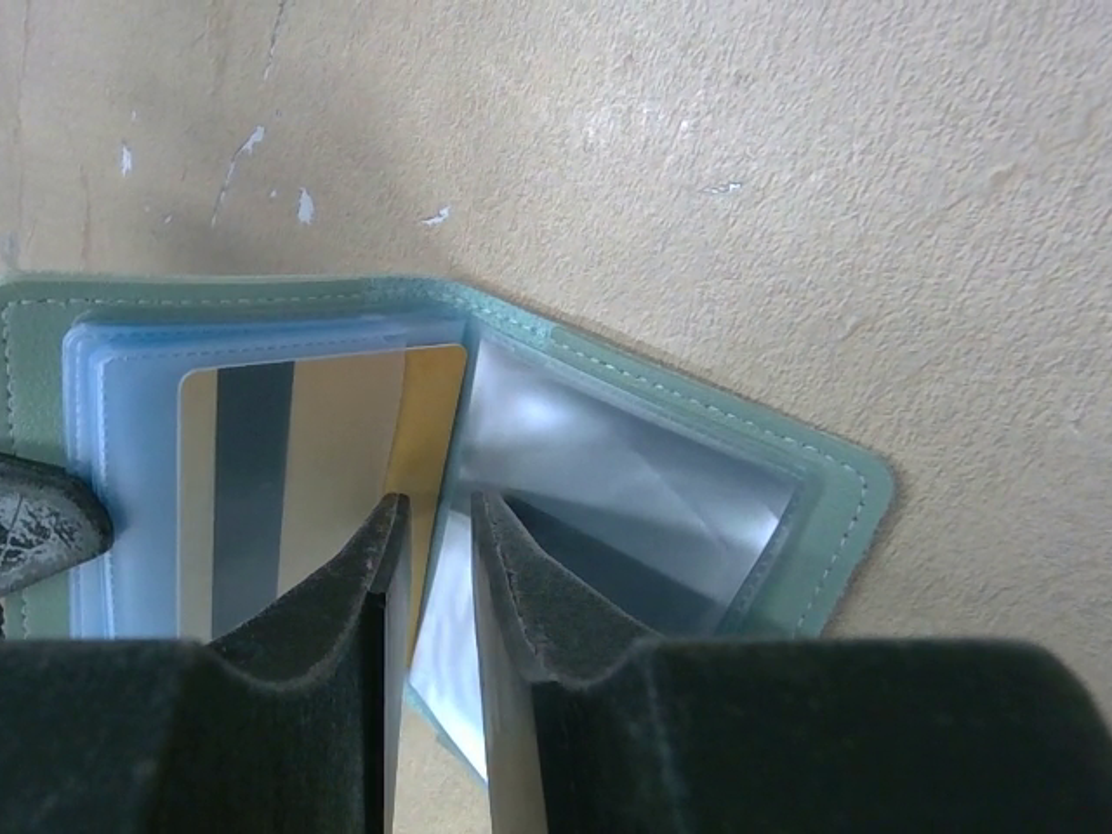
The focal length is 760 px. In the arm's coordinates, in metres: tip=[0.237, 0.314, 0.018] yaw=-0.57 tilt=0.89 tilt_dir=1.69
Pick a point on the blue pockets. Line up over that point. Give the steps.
Blue pockets: at (124, 471)
Spot straight below the gripper: (466, 495)
Gap right in the picture ≈ -0.017 m
Gap up in the picture ≈ 0.018 m
Picture right, in the arm's axes = (cos(yaw), sin(yaw)) = (cos(-0.57), sin(-0.57)) = (0.842, -0.540)
Picture up, in the arm's axes = (-sin(yaw), cos(yaw)) = (0.540, 0.842)
Move = gap right * picture right + gap up * picture up = -0.017 * (0.842, -0.540) + 0.018 * (0.540, 0.842) = (-0.005, 0.024) m
Goal = tip + move = (0.237, 0.314) + (-0.005, 0.024) = (0.232, 0.338) m
Length of the move = sqrt((-0.005)^2 + 0.024^2) = 0.025 m
Lined up before the move (within 0.02 m)? 0.025 >= 0.02, so no
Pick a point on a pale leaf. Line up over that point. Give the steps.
Pale leaf: at (445, 635)
Spot straight below the gripper: (466, 495)
Gap right in the picture ≈ -0.006 m
Gap up in the picture ≈ -0.035 m
Picture right, in the arm's axes = (cos(yaw), sin(yaw)) = (cos(-0.57), sin(-0.57)) = (0.842, -0.540)
Picture up, in the arm's axes = (-sin(yaw), cos(yaw)) = (0.540, 0.842)
Move = gap right * picture right + gap up * picture up = -0.006 * (0.842, -0.540) + (-0.035) * (0.540, 0.842) = (-0.024, -0.026) m
Goal = tip + move = (0.237, 0.314) + (-0.024, -0.026) = (0.213, 0.288) m
Length of the move = sqrt((-0.024)^2 + (-0.026)^2) = 0.035 m
Lined up before the move (within 0.02 m)? 0.035 >= 0.02, so no
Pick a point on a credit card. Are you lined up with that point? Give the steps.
Credit card: at (291, 471)
Spot straight below the gripper: (466, 495)
Gap right in the picture ≈ -0.011 m
Gap up in the picture ≈ 0.012 m
Picture right, in the arm's axes = (cos(yaw), sin(yaw)) = (cos(-0.57), sin(-0.57)) = (0.842, -0.540)
Picture up, in the arm's axes = (-sin(yaw), cos(yaw)) = (0.540, 0.842)
Move = gap right * picture right + gap up * picture up = -0.011 * (0.842, -0.540) + 0.012 * (0.540, 0.842) = (-0.003, 0.016) m
Goal = tip + move = (0.237, 0.314) + (-0.003, 0.016) = (0.234, 0.330) m
Length of the move = sqrt((-0.003)^2 + 0.016^2) = 0.016 m
Lined up (within 0.02 m)? 0.016 < 0.02, so yes
